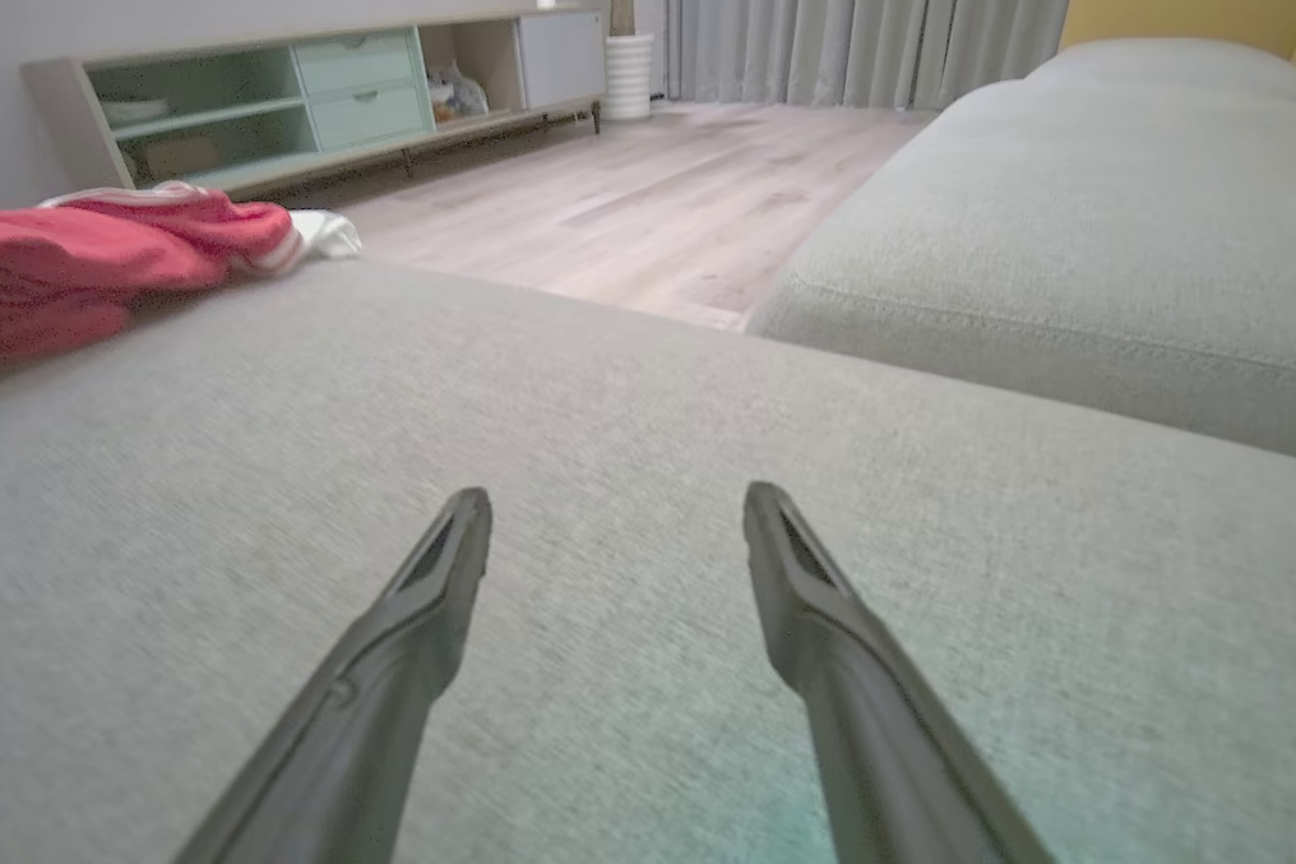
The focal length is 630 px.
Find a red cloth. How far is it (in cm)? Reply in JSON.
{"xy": [61, 259], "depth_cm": 28.5}
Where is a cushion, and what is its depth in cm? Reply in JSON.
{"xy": [1133, 253], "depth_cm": 39.0}
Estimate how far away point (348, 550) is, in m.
0.167
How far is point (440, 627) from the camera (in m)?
0.081
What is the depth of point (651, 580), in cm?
15.1
